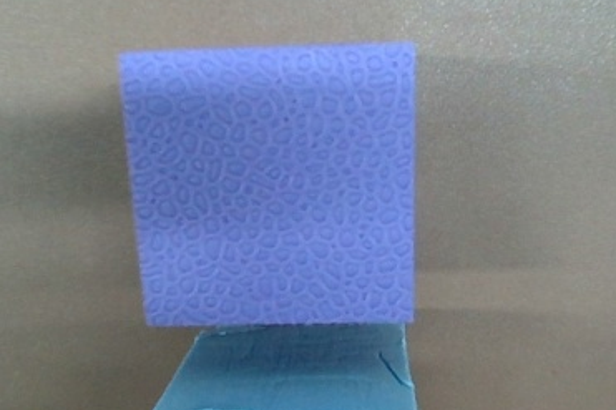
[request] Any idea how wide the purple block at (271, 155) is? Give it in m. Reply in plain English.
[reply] The purple block at (271, 155): about 0.056 m.
